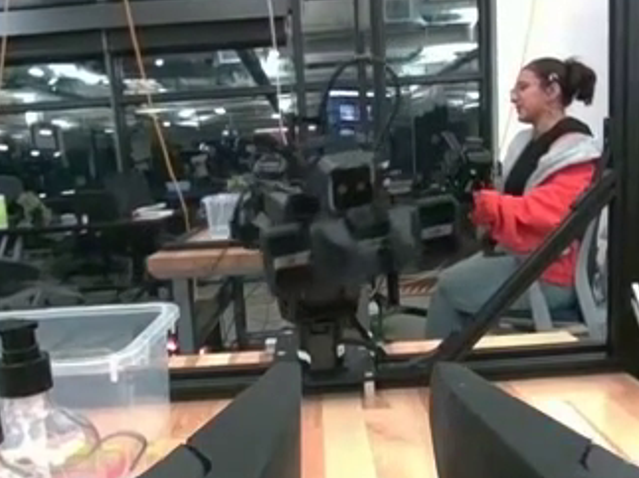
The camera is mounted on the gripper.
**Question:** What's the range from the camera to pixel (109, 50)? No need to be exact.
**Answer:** Approximately 429 cm.

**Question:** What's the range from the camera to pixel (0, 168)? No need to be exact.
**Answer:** Approximately 444 cm.

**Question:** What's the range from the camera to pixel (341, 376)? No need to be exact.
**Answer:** Approximately 74 cm.

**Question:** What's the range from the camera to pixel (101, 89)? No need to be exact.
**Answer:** Approximately 434 cm.

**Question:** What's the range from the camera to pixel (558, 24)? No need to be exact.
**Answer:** Approximately 392 cm.

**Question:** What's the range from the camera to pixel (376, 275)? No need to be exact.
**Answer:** Approximately 59 cm.

